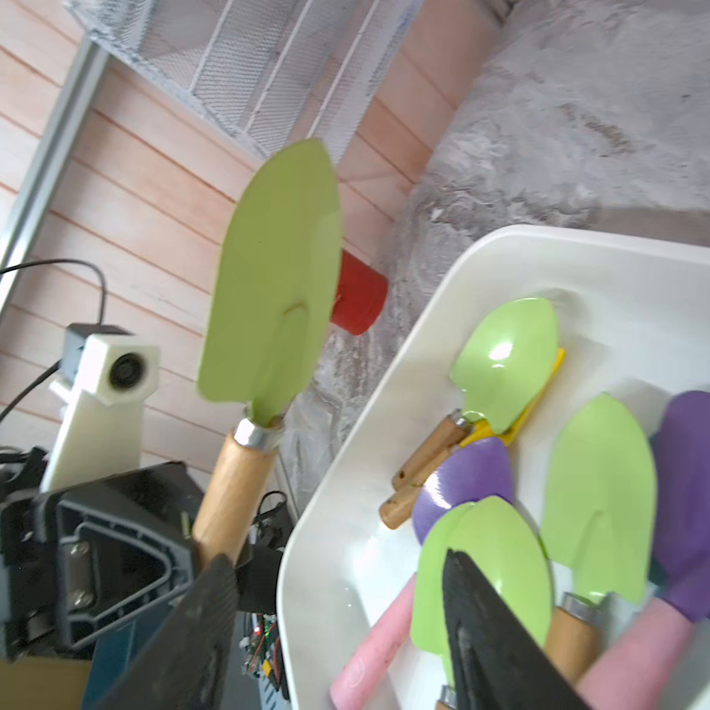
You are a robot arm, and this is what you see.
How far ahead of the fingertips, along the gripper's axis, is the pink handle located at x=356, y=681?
9.3 cm

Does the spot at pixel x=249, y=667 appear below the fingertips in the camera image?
yes

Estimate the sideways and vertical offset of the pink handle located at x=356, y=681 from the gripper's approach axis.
0.8 cm to the right, 23.8 cm down

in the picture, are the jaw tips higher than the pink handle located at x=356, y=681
yes

